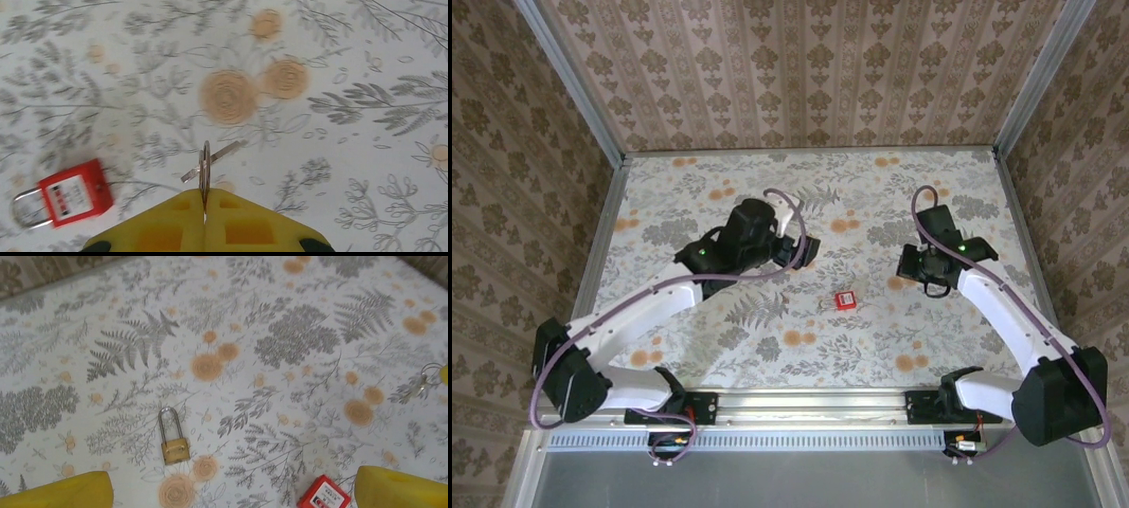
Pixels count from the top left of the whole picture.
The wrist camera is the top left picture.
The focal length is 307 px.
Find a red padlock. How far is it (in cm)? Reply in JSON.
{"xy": [74, 193], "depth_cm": 22.3}
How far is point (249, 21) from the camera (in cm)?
20.8
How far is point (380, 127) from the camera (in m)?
0.193
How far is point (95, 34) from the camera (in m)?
0.235
